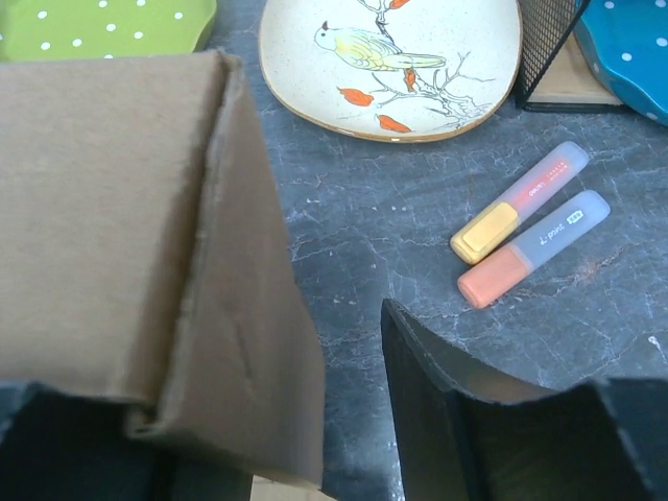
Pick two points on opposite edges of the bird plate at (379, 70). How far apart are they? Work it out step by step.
Real span: about 18.1 cm
Edge pixels: (262, 70), (517, 70)
Span in pixels = 517 - 262 = 255 px
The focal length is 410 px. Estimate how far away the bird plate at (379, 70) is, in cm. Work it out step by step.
Distance from the camera = focal length * real span / span in pixels = 410 * 18.1 / 255 = 29.1 cm
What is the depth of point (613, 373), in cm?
24.9
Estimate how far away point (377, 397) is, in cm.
25.0
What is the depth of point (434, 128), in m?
0.281
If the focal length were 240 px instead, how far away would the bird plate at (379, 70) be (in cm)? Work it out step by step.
Distance from the camera = focal length * real span / span in pixels = 240 * 18.1 / 255 = 17.0 cm
